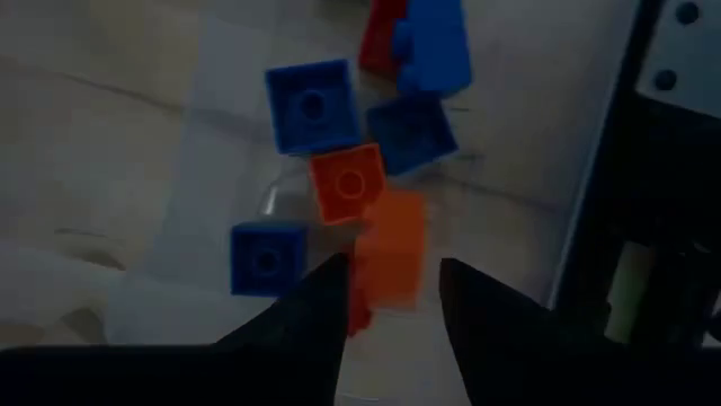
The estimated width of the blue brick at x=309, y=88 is 0.031 meters.
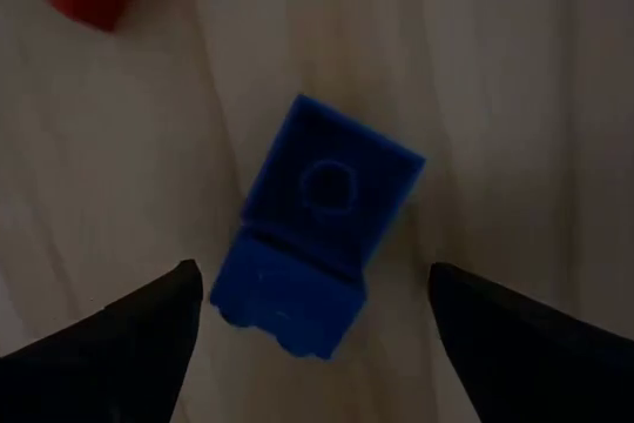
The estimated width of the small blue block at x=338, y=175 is 0.031 meters.
